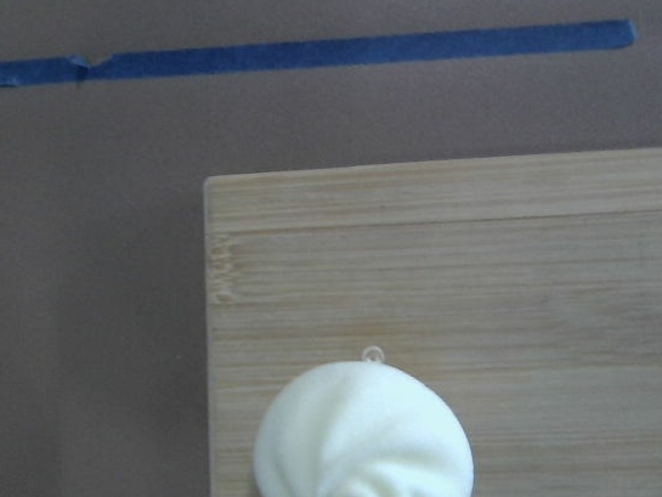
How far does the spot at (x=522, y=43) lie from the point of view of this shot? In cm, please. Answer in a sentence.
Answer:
The camera is separated from the spot at (x=522, y=43) by 19.6 centimetres.
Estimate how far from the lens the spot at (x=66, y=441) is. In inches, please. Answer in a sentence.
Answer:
The camera is separated from the spot at (x=66, y=441) by 7.7 inches.
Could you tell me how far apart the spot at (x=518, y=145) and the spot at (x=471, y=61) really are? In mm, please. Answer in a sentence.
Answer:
The actual distance between the spot at (x=518, y=145) and the spot at (x=471, y=61) is close to 34 millimetres.
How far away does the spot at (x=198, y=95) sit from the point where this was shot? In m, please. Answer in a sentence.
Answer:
Looking through the camera, the spot at (x=198, y=95) is about 0.202 metres away.
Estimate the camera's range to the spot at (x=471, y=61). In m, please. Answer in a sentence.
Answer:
The z-distance from the camera to the spot at (x=471, y=61) is 0.197 metres.
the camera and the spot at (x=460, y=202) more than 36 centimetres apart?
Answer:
No.
